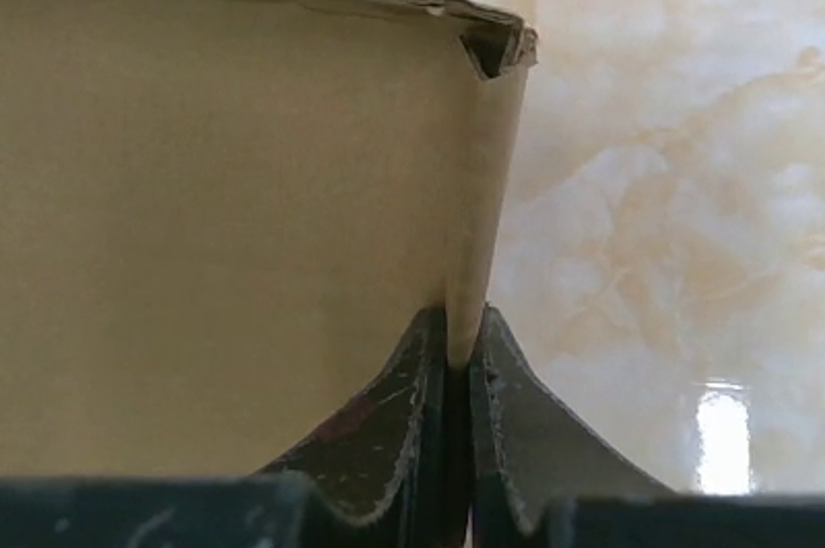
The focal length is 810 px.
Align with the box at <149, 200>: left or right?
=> left
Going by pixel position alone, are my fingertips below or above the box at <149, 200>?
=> below
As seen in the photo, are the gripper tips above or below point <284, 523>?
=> above
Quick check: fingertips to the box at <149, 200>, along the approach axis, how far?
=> about 0.035 m
